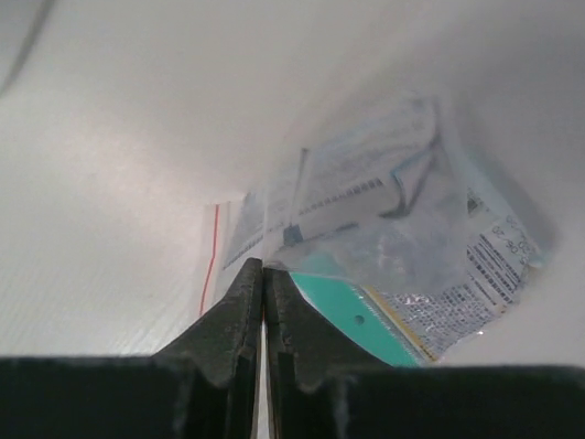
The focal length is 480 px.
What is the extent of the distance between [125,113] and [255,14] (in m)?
0.084

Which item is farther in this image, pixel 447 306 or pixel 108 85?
pixel 108 85

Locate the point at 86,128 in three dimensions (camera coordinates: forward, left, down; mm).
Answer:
(247, 110, -49)

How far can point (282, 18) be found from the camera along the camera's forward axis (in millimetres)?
204

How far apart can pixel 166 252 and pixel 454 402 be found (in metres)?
0.234

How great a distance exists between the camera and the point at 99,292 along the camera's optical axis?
27.5 centimetres

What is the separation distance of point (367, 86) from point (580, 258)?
0.367 feet

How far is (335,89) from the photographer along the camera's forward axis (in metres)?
0.206

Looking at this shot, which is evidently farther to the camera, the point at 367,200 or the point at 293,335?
the point at 367,200

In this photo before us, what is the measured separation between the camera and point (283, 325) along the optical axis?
0.303 feet

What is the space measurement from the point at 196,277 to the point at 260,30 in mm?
129

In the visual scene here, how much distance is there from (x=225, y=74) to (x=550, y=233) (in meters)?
0.156

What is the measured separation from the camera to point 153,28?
0.727 feet

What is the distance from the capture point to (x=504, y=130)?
0.632 feet

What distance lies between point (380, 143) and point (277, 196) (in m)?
0.055

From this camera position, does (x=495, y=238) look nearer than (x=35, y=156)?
Yes

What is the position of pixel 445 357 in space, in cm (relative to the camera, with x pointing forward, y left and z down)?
(22.1, -7.0, 6.3)

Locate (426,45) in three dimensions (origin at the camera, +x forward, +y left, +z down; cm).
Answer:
(19.2, -5.4, -7.0)

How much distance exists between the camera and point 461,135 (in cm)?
19.6

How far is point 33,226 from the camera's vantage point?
0.276 meters

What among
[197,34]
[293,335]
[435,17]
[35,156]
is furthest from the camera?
[35,156]

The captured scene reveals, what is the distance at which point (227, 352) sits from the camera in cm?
7.8

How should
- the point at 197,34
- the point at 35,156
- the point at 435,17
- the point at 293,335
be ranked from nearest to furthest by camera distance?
the point at 293,335
the point at 435,17
the point at 197,34
the point at 35,156
